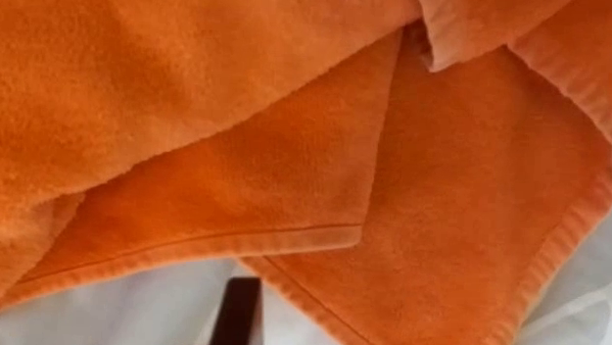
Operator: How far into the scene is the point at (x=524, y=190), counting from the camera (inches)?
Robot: 11.8 in
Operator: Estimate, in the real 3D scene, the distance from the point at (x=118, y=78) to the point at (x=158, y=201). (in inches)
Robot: 2.4 in
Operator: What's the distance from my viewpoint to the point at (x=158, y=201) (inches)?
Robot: 10.2 in
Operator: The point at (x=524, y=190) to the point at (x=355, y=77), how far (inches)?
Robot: 3.5 in
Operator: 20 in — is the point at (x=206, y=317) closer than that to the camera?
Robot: Yes
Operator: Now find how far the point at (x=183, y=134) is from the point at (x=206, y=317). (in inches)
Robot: 3.5 in
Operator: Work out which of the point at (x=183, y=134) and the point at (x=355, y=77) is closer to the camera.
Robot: The point at (x=183, y=134)
